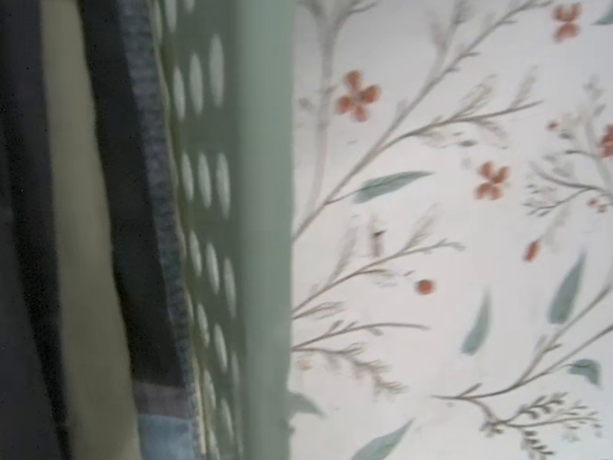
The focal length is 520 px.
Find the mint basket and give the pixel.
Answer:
(266, 262)

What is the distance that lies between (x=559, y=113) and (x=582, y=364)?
0.110 meters

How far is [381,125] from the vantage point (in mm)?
182

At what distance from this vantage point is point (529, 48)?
20.2cm

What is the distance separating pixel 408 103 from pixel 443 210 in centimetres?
3.9

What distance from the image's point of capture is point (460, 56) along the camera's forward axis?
19.1 centimetres

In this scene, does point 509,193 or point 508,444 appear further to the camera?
point 508,444

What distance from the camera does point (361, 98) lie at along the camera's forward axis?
17.8 cm

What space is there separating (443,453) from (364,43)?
0.516 ft

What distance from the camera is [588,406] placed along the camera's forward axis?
25.5cm

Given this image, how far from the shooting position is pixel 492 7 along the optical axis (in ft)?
0.632

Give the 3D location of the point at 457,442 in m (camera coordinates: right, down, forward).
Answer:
(0.066, 0.088, 0.224)

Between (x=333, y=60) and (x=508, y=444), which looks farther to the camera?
(x=508, y=444)

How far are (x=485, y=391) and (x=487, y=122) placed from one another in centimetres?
10.5

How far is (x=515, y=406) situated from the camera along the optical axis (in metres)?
0.234

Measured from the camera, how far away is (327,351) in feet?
0.618

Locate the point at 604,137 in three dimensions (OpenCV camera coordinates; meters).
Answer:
(0.119, -0.033, 0.225)
